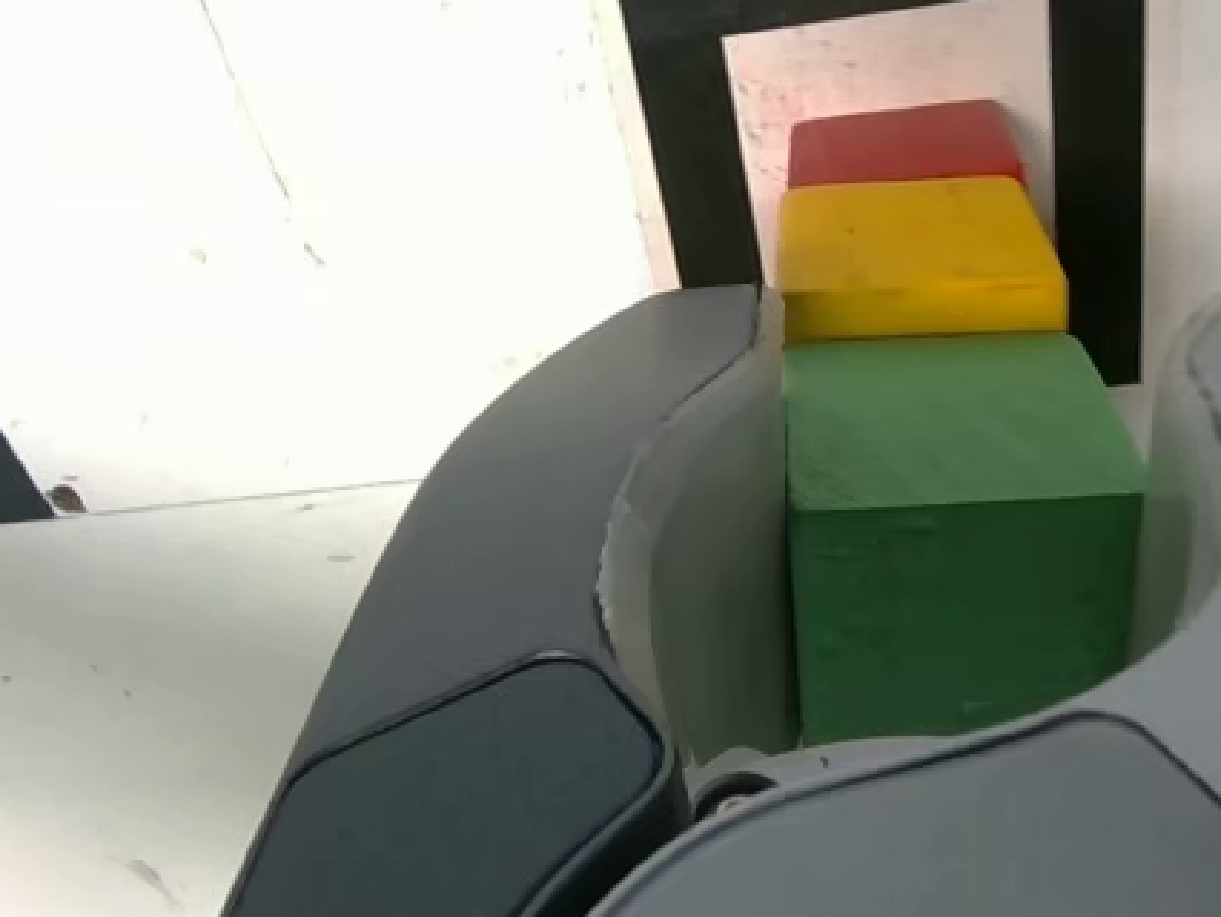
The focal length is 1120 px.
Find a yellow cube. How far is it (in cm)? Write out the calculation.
Location: (884, 259)
Endpoints: (777, 263), (1052, 253)
Size in pixels = √((1052 - 777)² + (263 - 253)²) = 275 px
Real size ≈ 3.9 cm
Depth = focal length · real size / size in pixels = 1120 · 3.9 / 275 = 15.9 cm
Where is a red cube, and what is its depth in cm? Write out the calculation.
Location: (961, 136)
Endpoints: (791, 146), (1012, 141)
Size in pixels = √((1012 - 791)² + (146 - 141)²) = 221 px
Real size ≈ 4.1 cm
Depth = focal length · real size / size in pixels = 1120 · 4.1 / 221 = 20.8 cm
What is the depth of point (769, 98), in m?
0.218
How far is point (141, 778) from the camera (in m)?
0.330
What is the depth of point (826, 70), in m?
0.215
